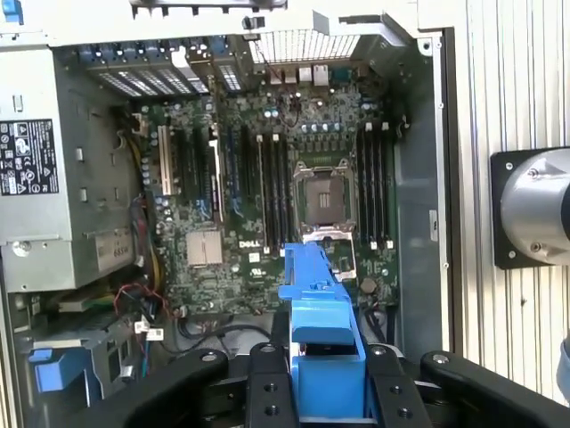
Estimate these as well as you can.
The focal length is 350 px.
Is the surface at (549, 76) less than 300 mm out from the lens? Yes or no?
No.
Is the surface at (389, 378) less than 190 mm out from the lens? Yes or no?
Yes.
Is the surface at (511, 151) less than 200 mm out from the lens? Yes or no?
No.
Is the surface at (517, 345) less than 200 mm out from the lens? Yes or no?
No.
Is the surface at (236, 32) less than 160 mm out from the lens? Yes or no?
No.
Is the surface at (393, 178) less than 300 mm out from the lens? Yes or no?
No.
